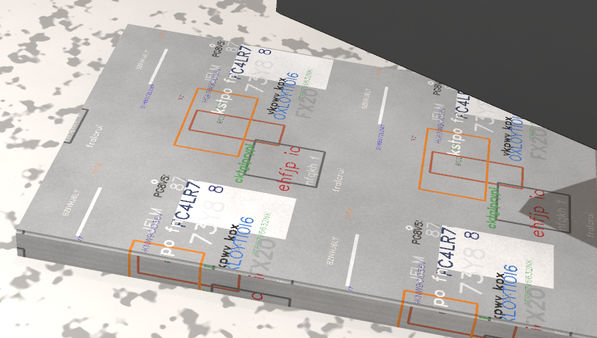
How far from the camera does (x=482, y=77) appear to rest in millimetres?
299

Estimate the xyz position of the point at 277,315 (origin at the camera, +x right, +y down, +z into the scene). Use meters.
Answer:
(-0.007, 0.050, 0.406)

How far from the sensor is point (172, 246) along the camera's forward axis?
41.1 centimetres

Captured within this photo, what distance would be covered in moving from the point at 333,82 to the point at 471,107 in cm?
5.8

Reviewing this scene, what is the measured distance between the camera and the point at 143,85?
0.48 metres

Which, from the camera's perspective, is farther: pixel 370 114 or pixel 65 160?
pixel 370 114

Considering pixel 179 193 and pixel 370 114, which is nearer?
pixel 179 193

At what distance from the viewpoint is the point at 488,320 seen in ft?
1.31

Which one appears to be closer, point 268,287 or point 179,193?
point 268,287

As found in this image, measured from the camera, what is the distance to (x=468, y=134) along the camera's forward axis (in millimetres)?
477

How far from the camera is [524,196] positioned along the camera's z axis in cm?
45.0

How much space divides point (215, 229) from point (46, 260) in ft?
0.20

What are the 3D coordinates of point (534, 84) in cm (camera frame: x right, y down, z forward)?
(5.8, -2.1, 29.1)

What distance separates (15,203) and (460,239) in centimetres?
16.3

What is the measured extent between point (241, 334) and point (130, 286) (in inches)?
1.72

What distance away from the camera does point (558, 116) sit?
0.29 meters

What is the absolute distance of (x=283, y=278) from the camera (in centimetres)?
40.3
